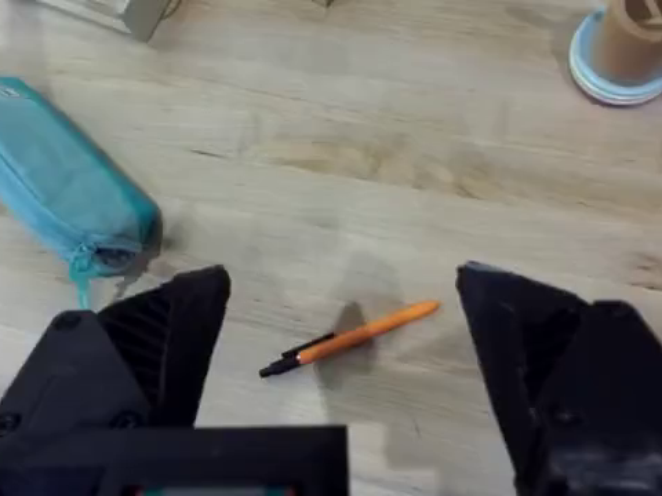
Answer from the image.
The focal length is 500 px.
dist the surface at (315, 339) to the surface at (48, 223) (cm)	21
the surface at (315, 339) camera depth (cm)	39
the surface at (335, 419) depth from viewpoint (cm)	38
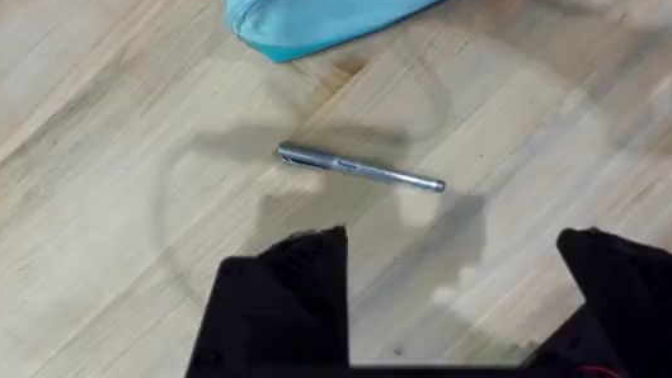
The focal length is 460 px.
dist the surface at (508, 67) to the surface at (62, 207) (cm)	38
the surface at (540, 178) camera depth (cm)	40
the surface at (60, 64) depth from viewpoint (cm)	37
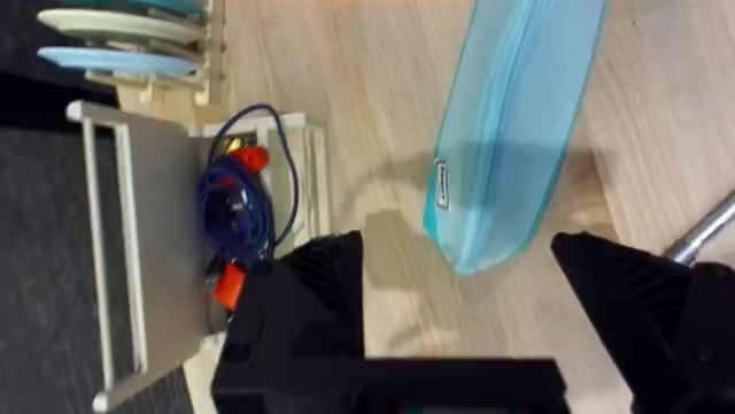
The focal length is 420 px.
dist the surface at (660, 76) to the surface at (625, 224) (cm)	10
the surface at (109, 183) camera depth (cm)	152
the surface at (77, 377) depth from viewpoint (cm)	169
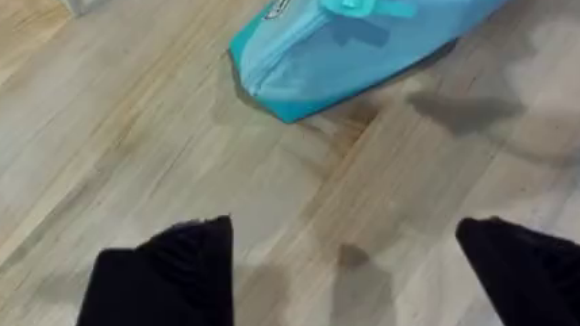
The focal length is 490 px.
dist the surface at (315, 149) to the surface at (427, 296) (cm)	13
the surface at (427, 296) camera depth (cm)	36
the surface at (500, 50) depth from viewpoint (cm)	43
